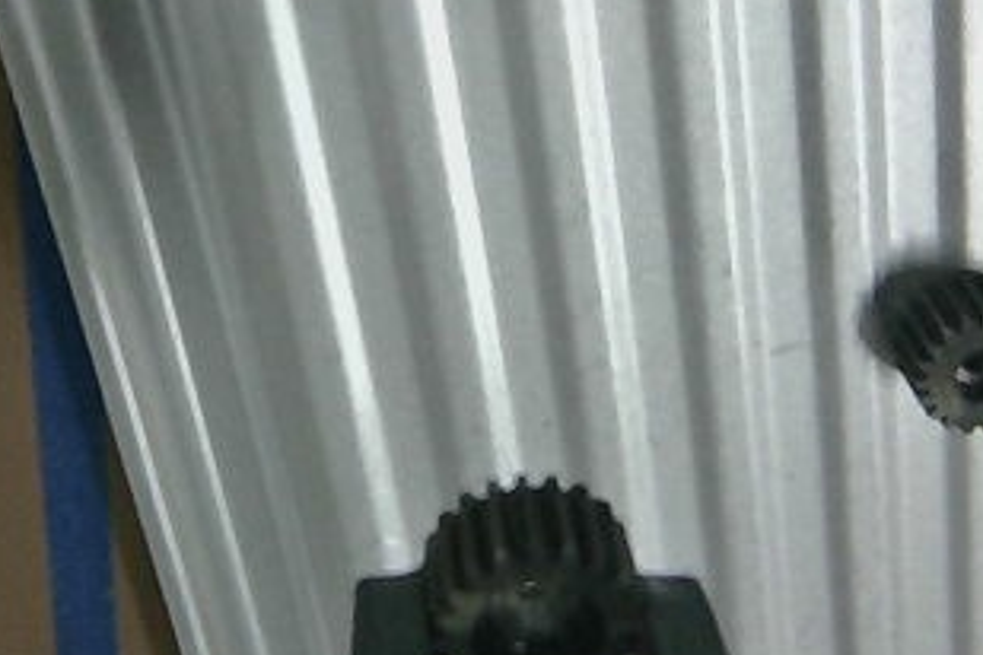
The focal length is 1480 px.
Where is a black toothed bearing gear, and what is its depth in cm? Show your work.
Location: (526, 577)
Endpoints: (424, 612), (638, 578)
Size in pixels = √((638 − 424)² + (612 − 578)²) = 217 px
Actual size ≈ 2.1 cm
Distance = focal length × actual size ÷ size in pixels = 1480 × 2.1 ÷ 217 = 14.3 cm
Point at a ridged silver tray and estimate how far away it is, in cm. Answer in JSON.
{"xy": [354, 11], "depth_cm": 19.8}
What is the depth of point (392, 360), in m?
0.219
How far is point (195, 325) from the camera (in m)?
0.214
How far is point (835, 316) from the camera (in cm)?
22.2
